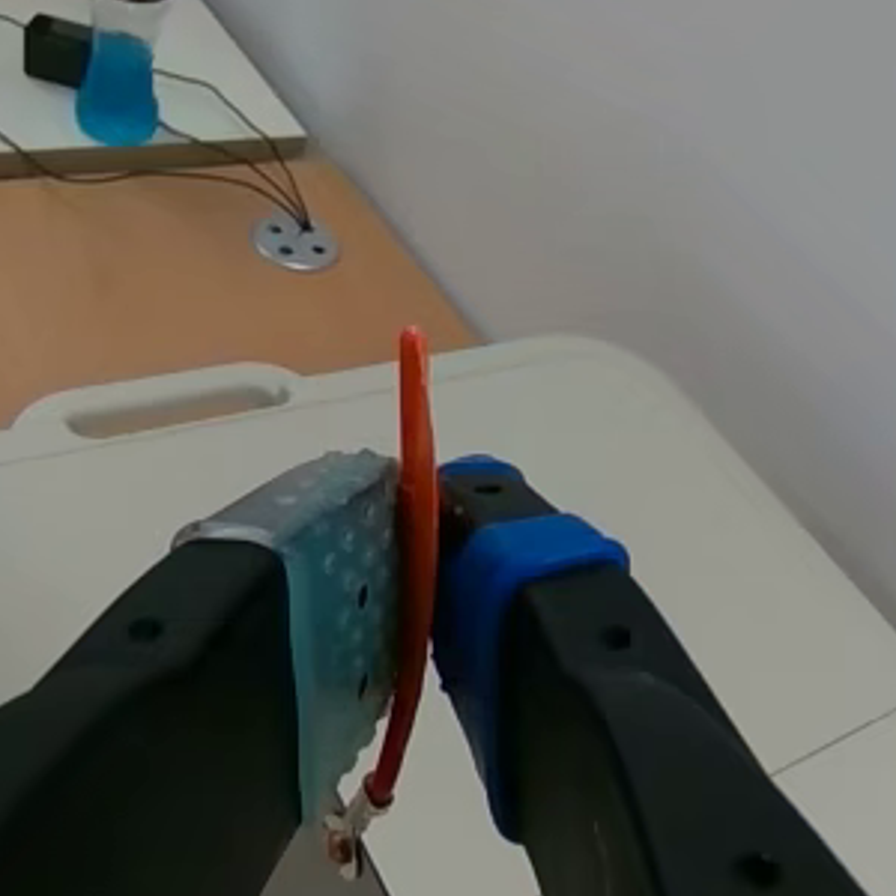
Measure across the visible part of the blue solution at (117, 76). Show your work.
True size ≈ 9.1 cm
Edges: (117, 34), (117, 144)
Apparent size = 144 - 34 = 110 px
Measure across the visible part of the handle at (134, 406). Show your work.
True size ≈ 13.3 cm
Edges: (13, 427), (298, 379)
Apparent size = √((298 - 13)² + (427 - 379)²) = 289 px
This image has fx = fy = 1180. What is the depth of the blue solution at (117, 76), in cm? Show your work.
Depth = focal length × true size / apparent size = 1180 × 9.1 / 110 = 97.6 cm
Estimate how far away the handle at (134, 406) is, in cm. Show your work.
Depth = focal length × true size / apparent size = 1180 × 13.3 / 289 = 54.3 cm
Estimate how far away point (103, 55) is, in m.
0.983
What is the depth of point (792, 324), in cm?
73.3
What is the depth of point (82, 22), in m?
1.123
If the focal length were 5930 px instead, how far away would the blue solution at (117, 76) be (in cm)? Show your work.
Depth = focal length × true size / apparent size = 5930 × 9.1 / 110 = 490.6 cm
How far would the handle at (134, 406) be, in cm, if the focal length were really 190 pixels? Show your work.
Depth = focal length × true size / apparent size = 190 × 13.3 / 289 = 8.7 cm
